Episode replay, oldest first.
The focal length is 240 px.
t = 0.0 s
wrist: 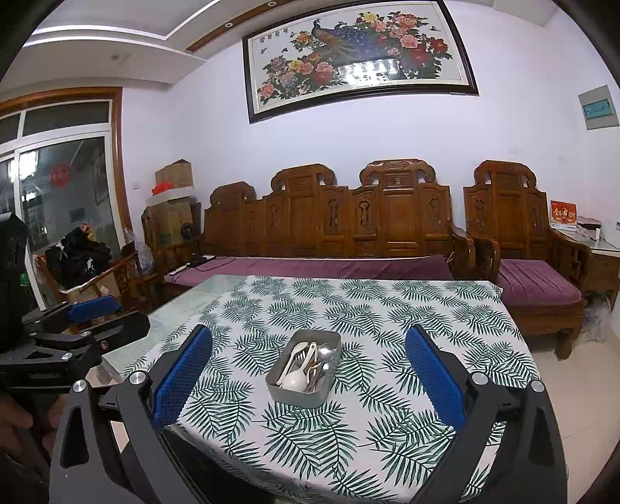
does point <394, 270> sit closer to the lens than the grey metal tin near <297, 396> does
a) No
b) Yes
a
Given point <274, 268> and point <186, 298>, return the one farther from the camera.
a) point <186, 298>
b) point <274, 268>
b
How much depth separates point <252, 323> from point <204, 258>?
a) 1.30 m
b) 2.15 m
a
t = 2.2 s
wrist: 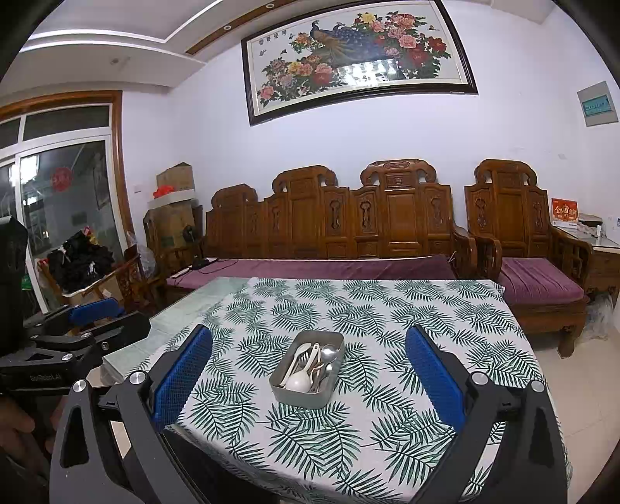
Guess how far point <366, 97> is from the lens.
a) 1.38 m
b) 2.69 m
a
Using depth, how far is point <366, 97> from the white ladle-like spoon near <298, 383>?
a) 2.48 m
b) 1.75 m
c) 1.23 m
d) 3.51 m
b
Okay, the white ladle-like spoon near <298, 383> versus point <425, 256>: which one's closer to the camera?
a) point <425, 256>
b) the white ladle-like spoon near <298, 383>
b
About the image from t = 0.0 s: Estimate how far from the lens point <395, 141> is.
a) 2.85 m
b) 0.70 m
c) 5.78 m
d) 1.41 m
d
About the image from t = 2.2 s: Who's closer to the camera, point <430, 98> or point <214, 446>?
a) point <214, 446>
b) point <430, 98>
a
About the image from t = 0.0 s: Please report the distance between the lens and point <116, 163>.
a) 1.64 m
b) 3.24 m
a
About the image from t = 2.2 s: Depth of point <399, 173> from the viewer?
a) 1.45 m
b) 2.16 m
a
